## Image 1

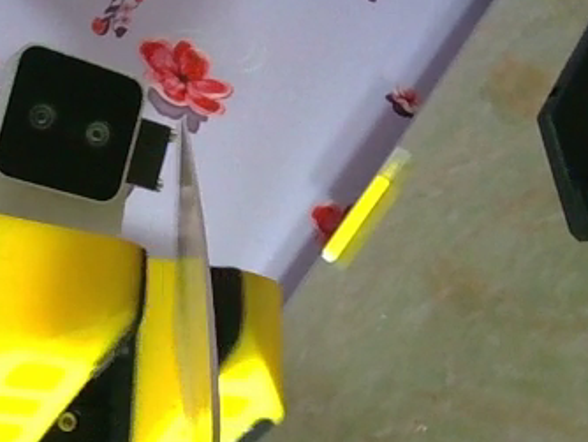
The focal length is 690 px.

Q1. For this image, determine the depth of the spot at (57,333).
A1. Approx. 11.7 centimeters

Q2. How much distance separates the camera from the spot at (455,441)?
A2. Approx. 38.7 centimeters

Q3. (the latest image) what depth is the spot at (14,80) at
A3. Approx. 19.2 centimeters

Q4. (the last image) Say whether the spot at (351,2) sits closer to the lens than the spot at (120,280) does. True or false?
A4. False

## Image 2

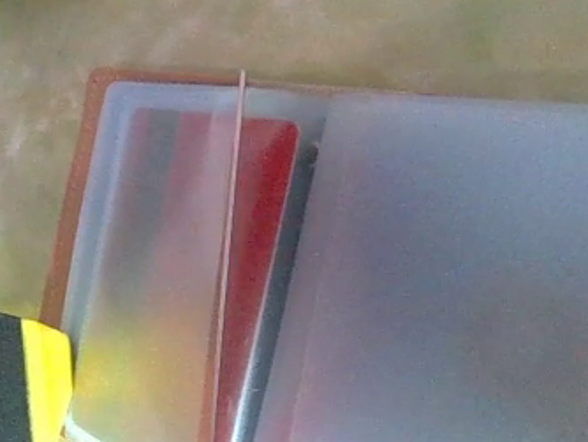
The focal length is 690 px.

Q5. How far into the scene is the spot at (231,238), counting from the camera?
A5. Approx. 15.3 centimeters

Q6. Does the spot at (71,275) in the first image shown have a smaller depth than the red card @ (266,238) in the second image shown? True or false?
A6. True

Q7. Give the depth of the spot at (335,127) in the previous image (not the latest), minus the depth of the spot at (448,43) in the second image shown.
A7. 69.3 centimeters

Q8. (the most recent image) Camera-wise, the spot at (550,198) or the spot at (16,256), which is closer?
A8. The spot at (550,198)

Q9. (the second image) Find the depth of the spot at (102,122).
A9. Approx. 18.5 centimeters

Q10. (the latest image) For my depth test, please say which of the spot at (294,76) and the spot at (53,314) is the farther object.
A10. The spot at (53,314)

